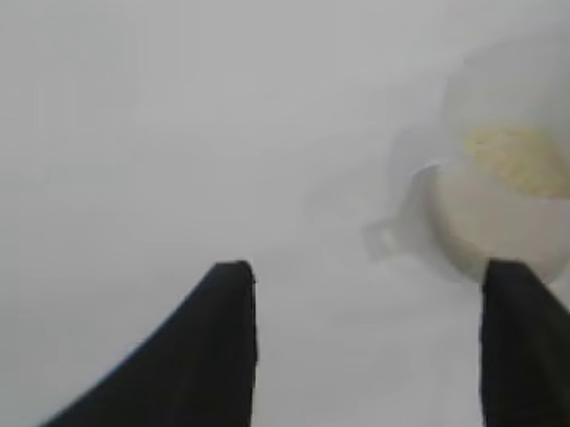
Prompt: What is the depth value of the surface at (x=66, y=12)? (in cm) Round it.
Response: The depth is 40 cm.

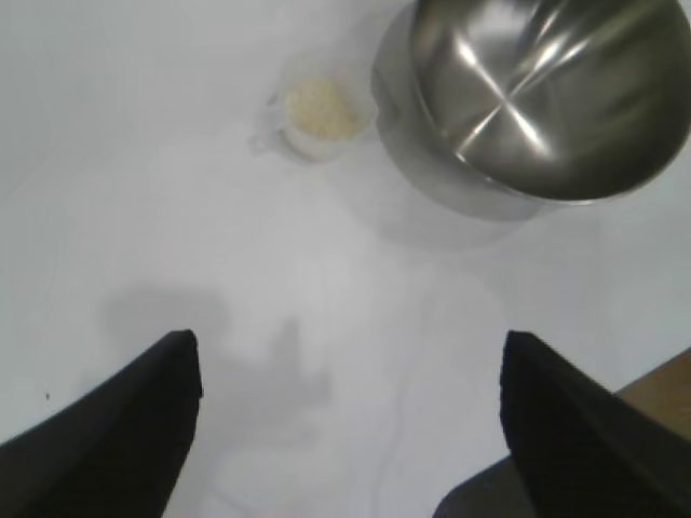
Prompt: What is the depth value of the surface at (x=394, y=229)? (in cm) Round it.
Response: The depth is 43 cm.

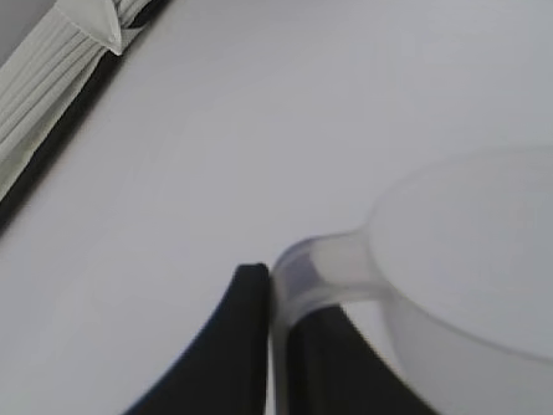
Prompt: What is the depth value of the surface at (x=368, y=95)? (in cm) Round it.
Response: The depth is 74 cm.

